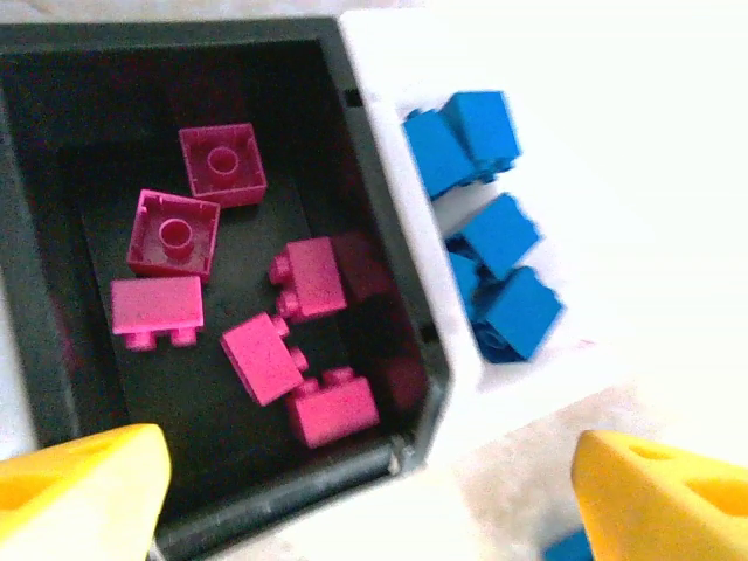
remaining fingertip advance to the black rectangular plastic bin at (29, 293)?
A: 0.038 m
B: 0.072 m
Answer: A
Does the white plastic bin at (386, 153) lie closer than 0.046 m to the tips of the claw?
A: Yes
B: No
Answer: B
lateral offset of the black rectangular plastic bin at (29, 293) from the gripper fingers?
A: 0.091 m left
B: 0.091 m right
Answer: A
